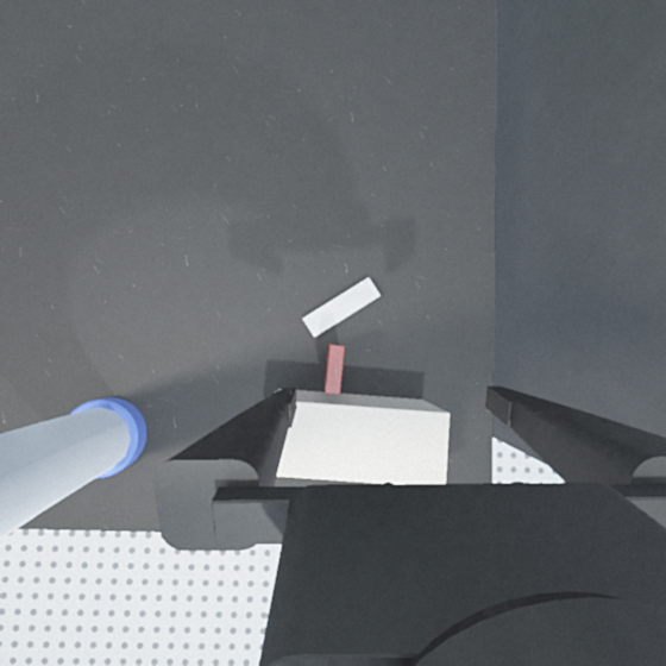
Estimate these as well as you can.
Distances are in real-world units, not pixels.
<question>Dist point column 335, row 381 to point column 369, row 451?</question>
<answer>80 mm</answer>
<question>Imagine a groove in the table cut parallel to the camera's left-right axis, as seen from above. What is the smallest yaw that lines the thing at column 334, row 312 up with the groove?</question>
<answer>32 degrees</answer>
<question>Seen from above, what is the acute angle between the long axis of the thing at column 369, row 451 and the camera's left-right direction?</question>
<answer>5 degrees</answer>
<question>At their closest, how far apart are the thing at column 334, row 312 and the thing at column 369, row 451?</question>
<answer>69 mm</answer>
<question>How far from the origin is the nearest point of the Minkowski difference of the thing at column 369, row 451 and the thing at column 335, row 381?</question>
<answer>12 mm</answer>
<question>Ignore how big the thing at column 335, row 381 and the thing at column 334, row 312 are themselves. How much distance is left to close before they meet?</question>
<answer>19 mm</answer>
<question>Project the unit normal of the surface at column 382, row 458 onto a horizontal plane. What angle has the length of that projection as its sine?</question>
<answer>0 degrees</answer>
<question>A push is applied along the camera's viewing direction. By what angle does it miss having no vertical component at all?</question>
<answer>86 degrees</answer>
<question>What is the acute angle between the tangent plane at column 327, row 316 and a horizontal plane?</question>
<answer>0 degrees</answer>
